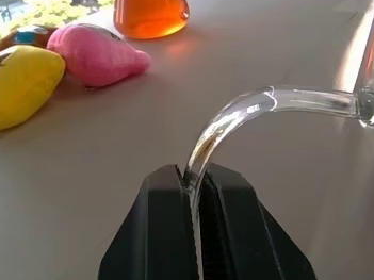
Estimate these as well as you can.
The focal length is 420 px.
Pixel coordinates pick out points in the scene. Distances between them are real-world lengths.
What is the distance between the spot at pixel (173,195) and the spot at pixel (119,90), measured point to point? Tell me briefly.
Straight line: 36.4 centimetres.

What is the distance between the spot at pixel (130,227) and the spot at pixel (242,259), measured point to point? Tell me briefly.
Straight line: 2.0 centimetres.

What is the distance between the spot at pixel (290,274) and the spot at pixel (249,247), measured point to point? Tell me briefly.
Straight line: 0.7 centimetres.

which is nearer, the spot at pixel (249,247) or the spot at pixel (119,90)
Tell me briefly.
The closer one is the spot at pixel (249,247).

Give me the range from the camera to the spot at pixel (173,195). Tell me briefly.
7.8 centimetres from the camera.

